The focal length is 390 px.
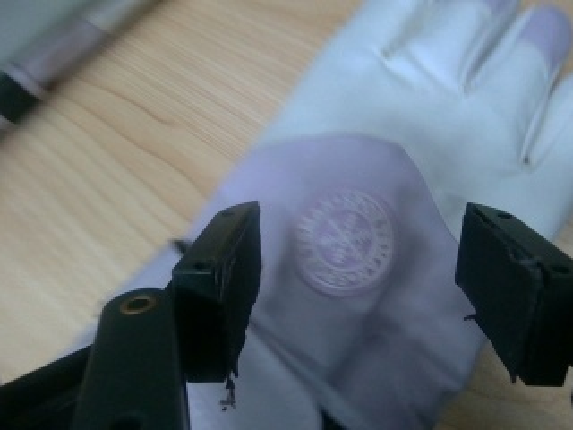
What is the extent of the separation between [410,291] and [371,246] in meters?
0.02

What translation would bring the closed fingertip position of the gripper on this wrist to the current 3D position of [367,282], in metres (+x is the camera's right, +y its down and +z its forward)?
(0.007, 0.015, 0.012)

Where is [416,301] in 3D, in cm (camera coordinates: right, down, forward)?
(4.1, 2.7, 11.9)

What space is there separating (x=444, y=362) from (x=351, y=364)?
0.088 ft

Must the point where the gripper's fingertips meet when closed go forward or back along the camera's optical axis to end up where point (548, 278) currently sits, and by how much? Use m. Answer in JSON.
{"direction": "back", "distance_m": 0.049}

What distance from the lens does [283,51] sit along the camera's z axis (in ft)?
0.61

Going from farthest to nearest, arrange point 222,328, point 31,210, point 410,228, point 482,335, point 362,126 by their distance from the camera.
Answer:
point 31,210 → point 362,126 → point 410,228 → point 482,335 → point 222,328

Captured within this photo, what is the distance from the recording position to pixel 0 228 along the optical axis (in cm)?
17.7

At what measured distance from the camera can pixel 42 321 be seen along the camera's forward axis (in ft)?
0.52

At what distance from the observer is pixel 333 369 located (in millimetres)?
113

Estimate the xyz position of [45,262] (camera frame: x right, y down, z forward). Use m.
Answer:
(-0.098, 0.019, 0.168)

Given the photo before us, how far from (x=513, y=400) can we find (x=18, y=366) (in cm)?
17.8

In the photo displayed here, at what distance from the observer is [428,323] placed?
114 mm

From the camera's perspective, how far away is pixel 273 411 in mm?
111

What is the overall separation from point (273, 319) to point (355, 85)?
0.10 metres

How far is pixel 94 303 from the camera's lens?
0.16 meters

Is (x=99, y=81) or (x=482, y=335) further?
(x=99, y=81)

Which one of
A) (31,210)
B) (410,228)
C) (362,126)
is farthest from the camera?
(31,210)

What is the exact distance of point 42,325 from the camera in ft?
0.52

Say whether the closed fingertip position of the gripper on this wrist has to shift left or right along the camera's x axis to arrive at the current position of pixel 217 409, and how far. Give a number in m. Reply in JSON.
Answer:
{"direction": "left", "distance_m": 0.039}

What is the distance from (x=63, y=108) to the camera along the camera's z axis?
0.640 ft

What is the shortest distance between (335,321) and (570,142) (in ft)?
0.36

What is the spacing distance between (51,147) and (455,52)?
18.5 cm

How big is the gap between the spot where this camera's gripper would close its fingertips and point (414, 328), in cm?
3.5

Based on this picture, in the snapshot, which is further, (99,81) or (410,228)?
(99,81)

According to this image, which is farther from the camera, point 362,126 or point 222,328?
point 362,126

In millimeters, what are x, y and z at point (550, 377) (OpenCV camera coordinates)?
(49, 30, 68)
